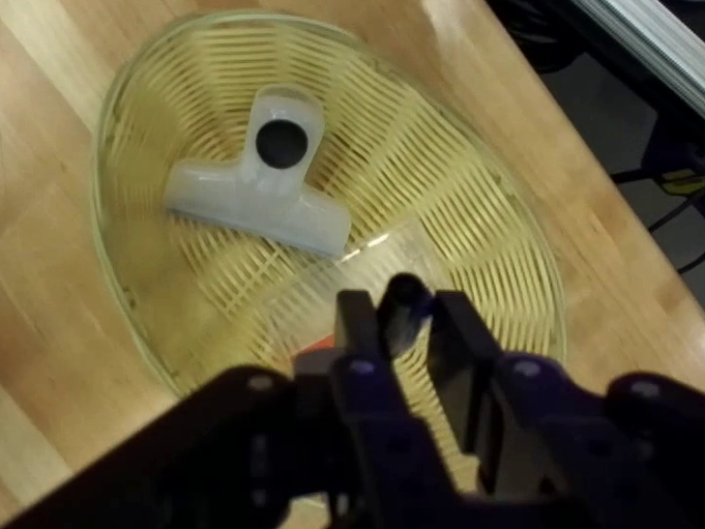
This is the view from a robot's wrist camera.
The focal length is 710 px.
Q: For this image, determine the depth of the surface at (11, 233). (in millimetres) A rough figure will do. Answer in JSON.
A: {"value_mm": 317}
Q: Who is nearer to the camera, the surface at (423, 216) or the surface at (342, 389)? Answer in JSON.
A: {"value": "surface at (342, 389)"}
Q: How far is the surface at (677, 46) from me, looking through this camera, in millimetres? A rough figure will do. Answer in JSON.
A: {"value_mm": 516}
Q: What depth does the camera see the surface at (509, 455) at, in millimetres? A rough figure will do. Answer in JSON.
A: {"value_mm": 125}
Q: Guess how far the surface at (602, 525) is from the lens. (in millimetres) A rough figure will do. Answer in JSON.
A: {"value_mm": 86}
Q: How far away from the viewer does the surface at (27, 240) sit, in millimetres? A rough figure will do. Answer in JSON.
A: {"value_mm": 319}
